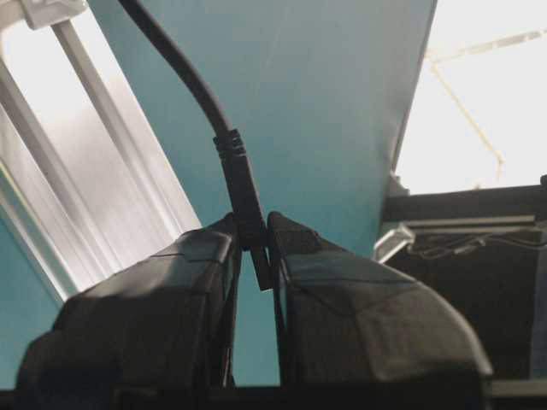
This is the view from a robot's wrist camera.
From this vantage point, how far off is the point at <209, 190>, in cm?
27.1 centimeters
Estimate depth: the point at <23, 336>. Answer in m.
0.204 meters
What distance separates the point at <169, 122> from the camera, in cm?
25.6 centimeters
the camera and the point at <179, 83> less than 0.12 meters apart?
No
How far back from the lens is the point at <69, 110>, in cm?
19.5 centimeters
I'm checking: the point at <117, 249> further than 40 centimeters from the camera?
No
